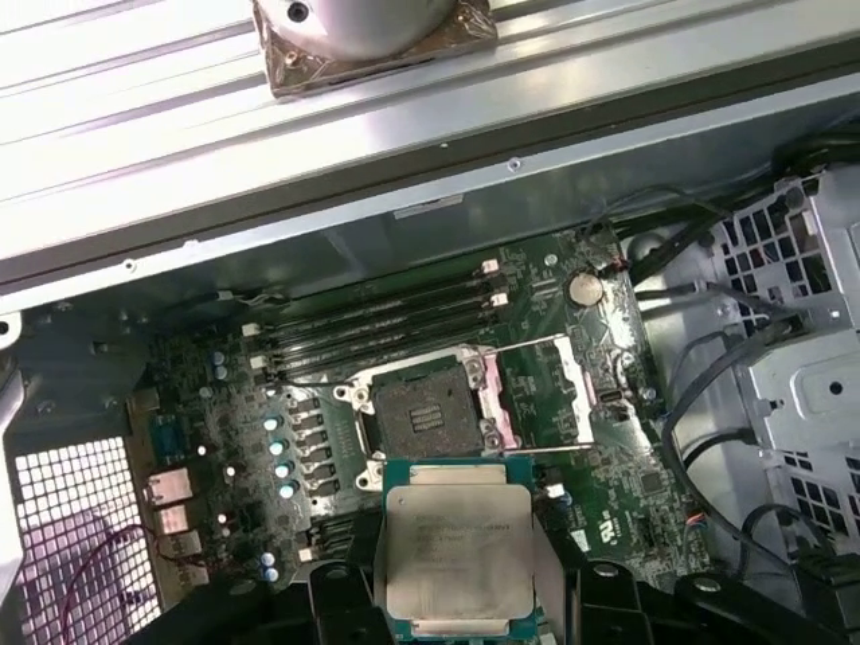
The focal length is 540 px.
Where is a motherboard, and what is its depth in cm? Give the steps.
Pixel: (500, 352)
Opposite edges: (154, 514), (660, 399)
Size in pixels = √((660 - 154)² + (514 - 399)²) = 519 px
True size ≈ 30.1 cm
Distance = focal length × true size / size in pixels = 540 × 30.1 / 519 = 31.3 cm
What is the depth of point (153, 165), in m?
0.367
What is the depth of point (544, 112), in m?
0.360
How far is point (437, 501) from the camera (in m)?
0.156
